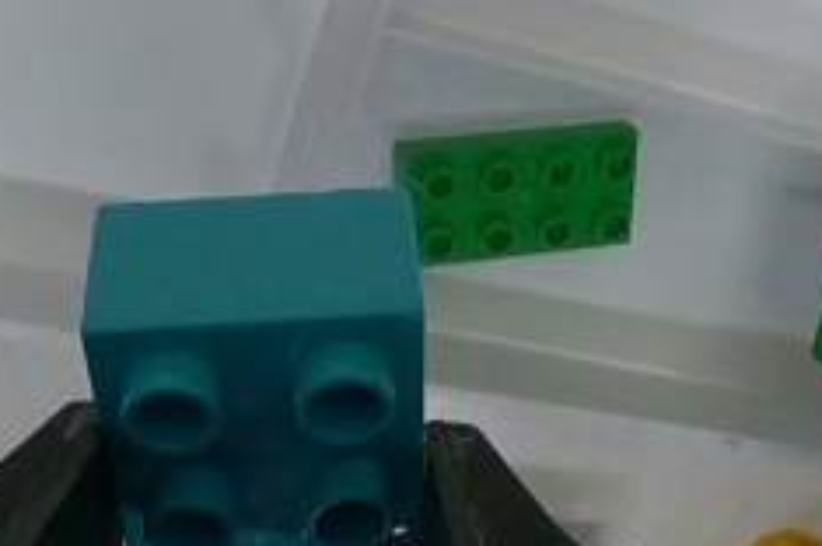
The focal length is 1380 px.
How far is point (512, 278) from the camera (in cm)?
37.0
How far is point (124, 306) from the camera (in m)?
0.13
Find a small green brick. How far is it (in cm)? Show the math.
Position in the image: (494, 190)
Edge pixels: (514, 130), (524, 252)
Size in the image = sqrt((524 - 514)^2 + (252 - 130)^2) = 122 px
Actual size: about 3.2 cm
Depth = focal length * actual size / size in the image = 1380 * 3.2 / 122 = 36.2 cm
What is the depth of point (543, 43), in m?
0.35
